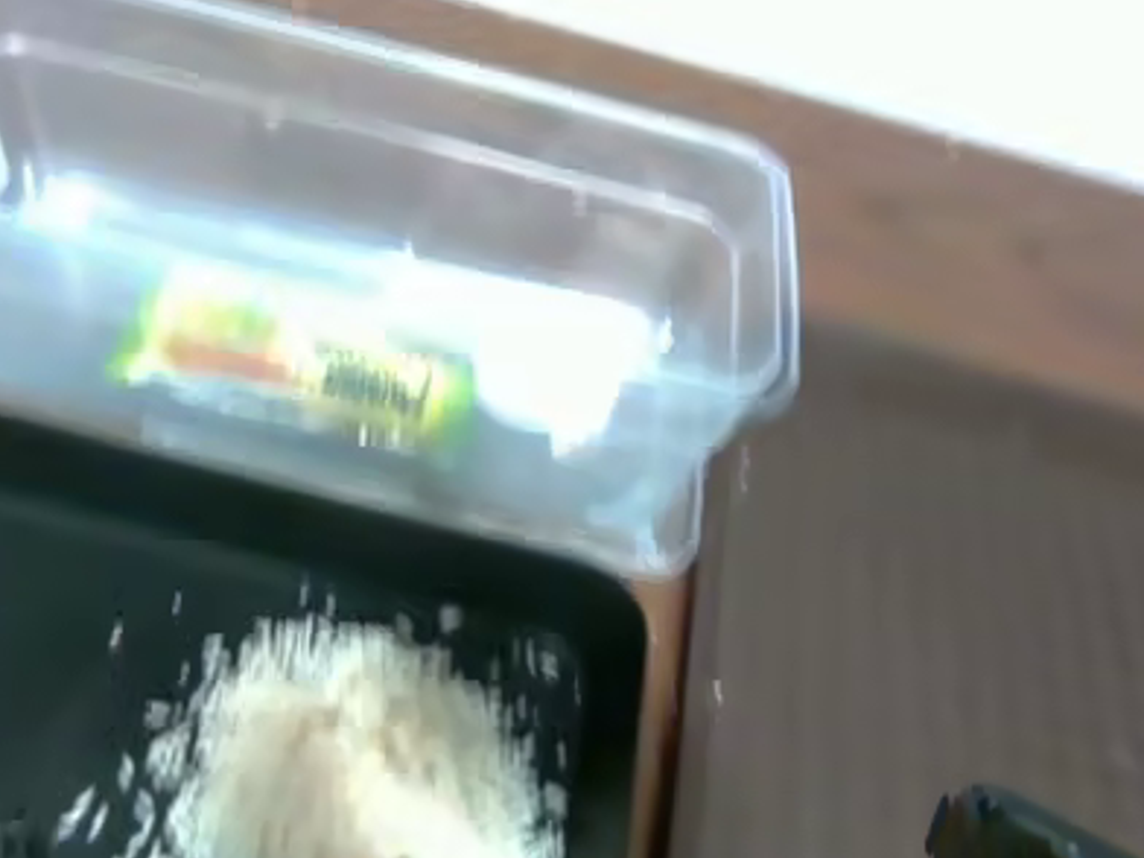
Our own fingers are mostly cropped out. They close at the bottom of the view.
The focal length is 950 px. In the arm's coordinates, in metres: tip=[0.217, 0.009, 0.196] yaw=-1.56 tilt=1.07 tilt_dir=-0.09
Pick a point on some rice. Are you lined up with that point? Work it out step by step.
Rice: at (348, 798)
Going straight down, the gripper lands: below the picture
Error right in the picture ~ -0.002 m
Error up in the picture ~ 0.064 m
Picture right, in the arm's axes = (cos(yaw), sin(yaw)) = (cos(-1.56), sin(-1.56)) = (0.011, -1.000)
Picture up, in the arm's axes = (-sin(yaw), cos(yaw)) = (1.000, 0.011)
Move = error right * picture right + error up * picture up = -0.002 * (0.011, -1.000) + 0.064 * (1.000, 0.011) = (0.064, 0.003) m
Goal = tip + move = (0.217, 0.009) + (0.064, 0.003) = (0.281, 0.012) m
Distance to move = sqrt(0.064**2 + 0.003**2) = 0.064 m
Lined up (within 0.02 m)? 0.064 >= 0.02, so no
